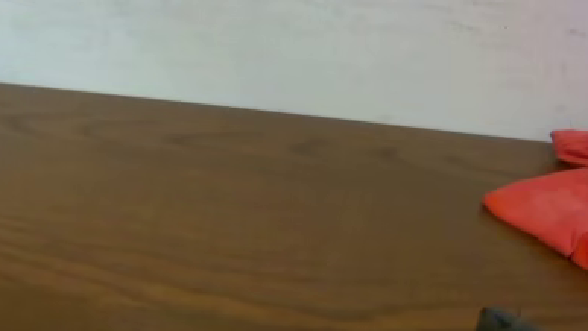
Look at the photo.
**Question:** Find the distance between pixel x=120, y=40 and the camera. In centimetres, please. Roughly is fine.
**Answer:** 57 cm

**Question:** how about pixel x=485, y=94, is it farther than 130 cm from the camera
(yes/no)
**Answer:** no

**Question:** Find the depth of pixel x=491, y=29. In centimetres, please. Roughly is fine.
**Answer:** 54 cm

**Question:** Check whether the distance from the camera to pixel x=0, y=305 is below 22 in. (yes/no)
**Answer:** yes

